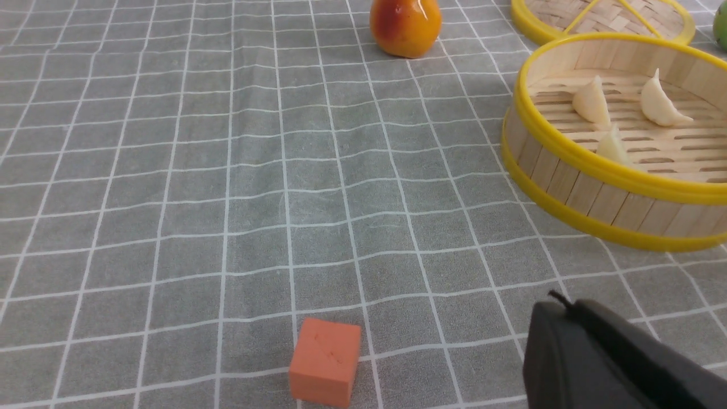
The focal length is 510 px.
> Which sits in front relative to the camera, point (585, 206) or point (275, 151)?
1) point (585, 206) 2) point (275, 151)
1)
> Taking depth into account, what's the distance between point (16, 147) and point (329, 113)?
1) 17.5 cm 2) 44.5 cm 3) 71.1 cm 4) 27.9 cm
4)
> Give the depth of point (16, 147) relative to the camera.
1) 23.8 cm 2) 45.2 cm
2)
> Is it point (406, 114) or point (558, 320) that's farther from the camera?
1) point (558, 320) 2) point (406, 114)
2)
